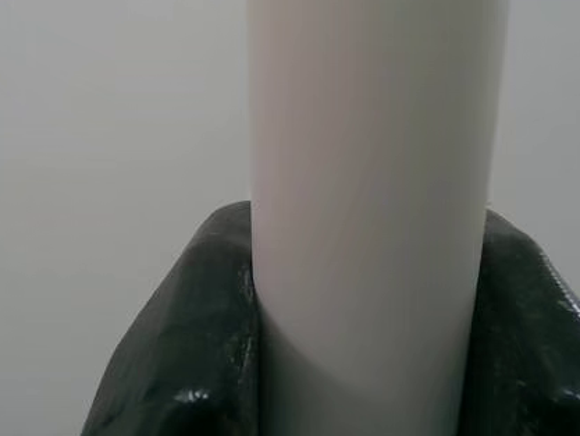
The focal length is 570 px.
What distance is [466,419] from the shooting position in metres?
0.07

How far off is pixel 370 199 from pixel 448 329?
0.02 meters

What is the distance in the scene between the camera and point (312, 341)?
0.07 m

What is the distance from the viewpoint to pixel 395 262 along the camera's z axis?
0.06 m

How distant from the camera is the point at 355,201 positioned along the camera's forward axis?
0.06m

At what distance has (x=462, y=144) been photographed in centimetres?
6.1

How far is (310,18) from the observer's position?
0.187 ft

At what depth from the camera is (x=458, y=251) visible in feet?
0.21

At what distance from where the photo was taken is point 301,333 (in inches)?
2.64

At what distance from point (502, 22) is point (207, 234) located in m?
0.04

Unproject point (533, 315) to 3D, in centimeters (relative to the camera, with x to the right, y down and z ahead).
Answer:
(2.6, 1.0, 6.2)

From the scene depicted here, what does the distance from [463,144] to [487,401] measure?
30 mm

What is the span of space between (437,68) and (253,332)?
3.5 cm

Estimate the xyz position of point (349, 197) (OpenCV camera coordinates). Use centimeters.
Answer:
(0.6, -0.2, 6.0)

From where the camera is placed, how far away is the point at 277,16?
0.06 meters

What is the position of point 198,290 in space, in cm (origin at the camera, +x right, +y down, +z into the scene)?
(-1.0, 0.8, 6.4)

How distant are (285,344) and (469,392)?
24mm
